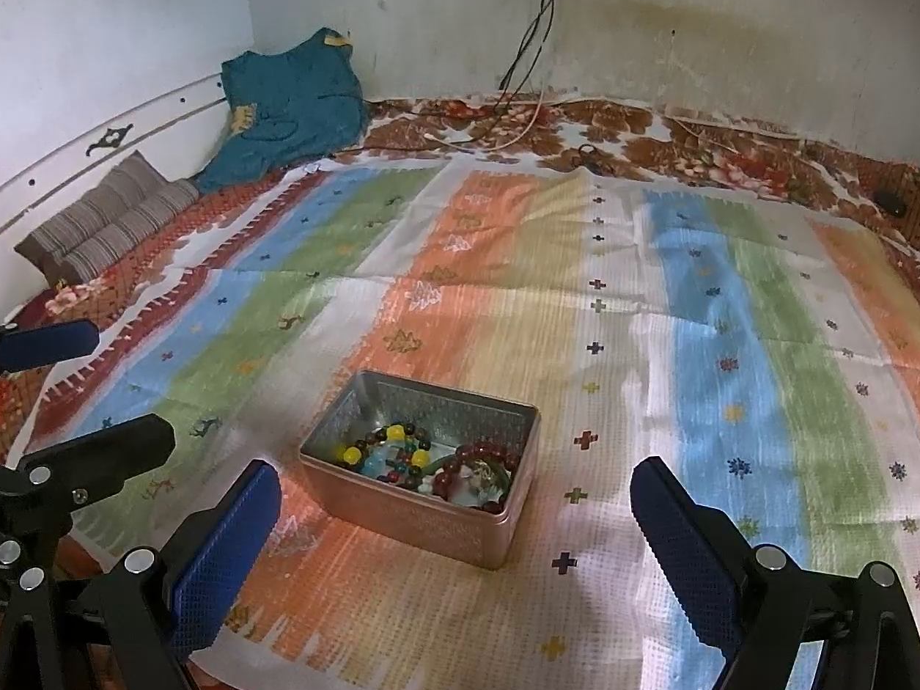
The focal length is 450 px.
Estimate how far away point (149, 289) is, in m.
0.565
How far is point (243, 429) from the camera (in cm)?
35.7
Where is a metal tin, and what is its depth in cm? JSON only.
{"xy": [376, 399], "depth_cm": 34.5}
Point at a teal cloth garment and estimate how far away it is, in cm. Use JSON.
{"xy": [303, 92], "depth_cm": 98.8}
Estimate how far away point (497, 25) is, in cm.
91.3
